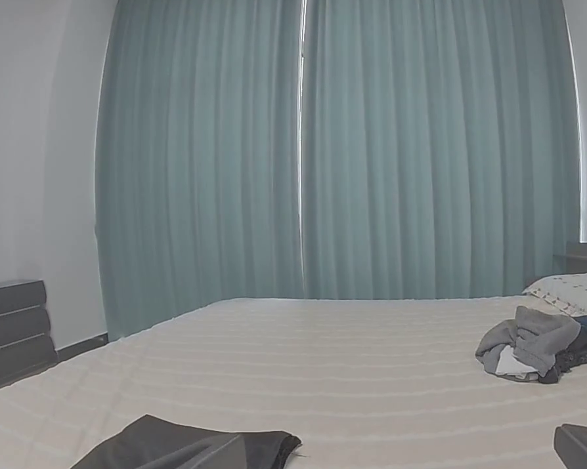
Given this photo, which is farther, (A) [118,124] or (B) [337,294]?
(A) [118,124]

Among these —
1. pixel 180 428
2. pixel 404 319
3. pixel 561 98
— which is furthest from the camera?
pixel 561 98

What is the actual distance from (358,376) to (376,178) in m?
1.394

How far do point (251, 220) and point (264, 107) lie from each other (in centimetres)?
70.5

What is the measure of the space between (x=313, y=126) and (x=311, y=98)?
0.179 meters

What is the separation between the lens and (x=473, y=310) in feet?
4.042

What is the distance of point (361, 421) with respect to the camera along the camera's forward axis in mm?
531

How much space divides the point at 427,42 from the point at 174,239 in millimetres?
2036

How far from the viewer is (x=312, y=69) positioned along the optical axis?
2.024 m

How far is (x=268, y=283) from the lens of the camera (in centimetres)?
213.7

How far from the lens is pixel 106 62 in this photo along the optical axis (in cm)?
257.0

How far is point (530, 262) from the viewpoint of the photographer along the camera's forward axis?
165.7 cm

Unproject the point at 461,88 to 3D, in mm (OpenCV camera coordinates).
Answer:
(928, -879, 1743)

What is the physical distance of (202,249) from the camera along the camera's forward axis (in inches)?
89.93

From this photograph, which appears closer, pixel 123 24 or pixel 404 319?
pixel 404 319

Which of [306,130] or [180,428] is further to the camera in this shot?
[306,130]

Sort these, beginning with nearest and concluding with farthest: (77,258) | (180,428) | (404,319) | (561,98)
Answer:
(180,428) → (404,319) → (561,98) → (77,258)

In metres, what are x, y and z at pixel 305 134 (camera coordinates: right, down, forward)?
(0.059, -0.599, 2.041)

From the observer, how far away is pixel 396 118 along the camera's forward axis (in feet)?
6.134

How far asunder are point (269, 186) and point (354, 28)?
1112 mm

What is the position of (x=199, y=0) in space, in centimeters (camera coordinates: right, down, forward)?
(-76.9, -170.0, 231.1)

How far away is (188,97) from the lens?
2.316 metres

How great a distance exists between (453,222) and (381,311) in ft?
2.557
